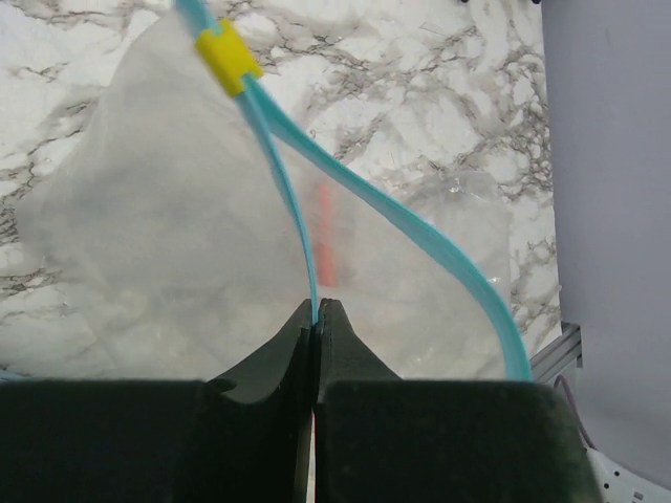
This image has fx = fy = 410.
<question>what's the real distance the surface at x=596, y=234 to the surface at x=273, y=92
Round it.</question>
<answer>About 60 cm</answer>
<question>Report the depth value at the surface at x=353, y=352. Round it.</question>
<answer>About 9 cm</answer>
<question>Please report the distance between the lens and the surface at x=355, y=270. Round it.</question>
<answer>About 44 cm</answer>
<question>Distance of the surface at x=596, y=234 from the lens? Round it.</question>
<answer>About 69 cm</answer>
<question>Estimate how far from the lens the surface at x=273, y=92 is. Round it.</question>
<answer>About 38 cm</answer>
